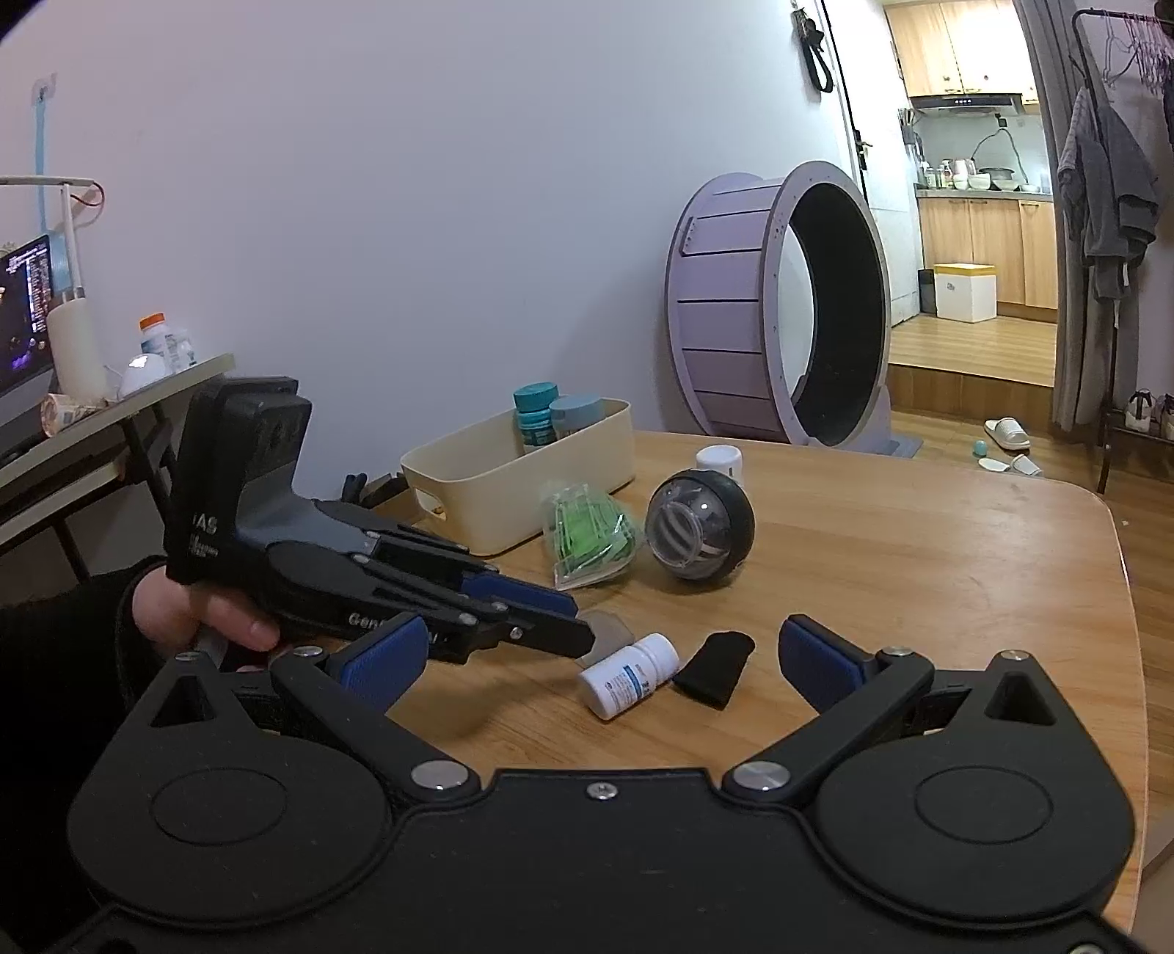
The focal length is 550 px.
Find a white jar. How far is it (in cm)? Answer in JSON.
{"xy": [629, 674], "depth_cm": 25.6}
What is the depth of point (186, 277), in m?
0.663
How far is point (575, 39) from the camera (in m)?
1.008
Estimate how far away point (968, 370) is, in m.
1.708
